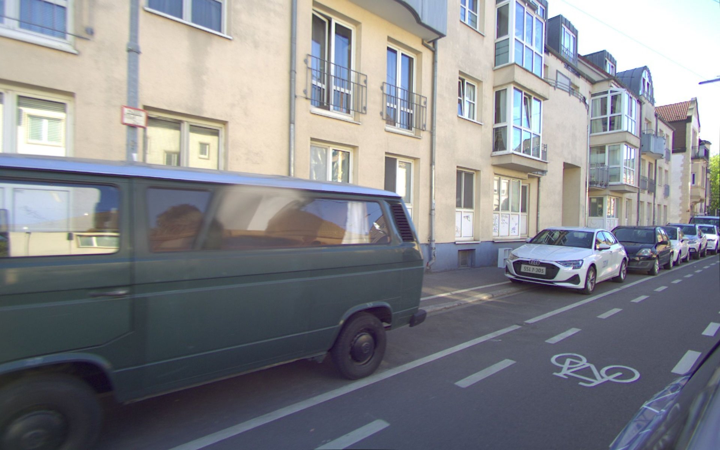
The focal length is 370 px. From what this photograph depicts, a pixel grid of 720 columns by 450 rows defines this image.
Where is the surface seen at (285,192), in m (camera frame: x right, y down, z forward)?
(-0.59, -0.24, 3.19)

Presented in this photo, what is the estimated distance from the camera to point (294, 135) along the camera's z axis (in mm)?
7142

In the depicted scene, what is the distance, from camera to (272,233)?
4.81 meters

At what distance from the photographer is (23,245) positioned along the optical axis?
10.9ft

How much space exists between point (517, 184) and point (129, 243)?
13525 millimetres

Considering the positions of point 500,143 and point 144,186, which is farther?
point 500,143

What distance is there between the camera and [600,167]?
19047 millimetres

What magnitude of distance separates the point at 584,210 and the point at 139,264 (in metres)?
20.1

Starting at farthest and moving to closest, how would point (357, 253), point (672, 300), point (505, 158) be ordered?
point (505, 158) → point (672, 300) → point (357, 253)

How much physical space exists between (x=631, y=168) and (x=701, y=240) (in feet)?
15.9

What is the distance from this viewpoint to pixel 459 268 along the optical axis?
10.9m

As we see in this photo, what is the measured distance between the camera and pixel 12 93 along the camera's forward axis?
482cm

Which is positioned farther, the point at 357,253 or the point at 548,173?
the point at 548,173

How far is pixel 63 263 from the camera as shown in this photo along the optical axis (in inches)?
83.1

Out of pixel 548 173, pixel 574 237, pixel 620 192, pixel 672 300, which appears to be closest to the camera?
pixel 672 300

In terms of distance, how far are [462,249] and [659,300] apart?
506 cm

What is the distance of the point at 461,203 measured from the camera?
1137 centimetres

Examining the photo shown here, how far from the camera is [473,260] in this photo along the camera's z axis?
11723 mm

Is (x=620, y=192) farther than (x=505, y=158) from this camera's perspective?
Yes

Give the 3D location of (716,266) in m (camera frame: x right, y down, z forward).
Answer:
(12.96, 1.58, 13.34)

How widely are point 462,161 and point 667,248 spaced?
745 cm

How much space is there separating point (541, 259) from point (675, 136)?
105ft

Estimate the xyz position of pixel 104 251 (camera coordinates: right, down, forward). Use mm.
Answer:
(-1569, 182, 2329)
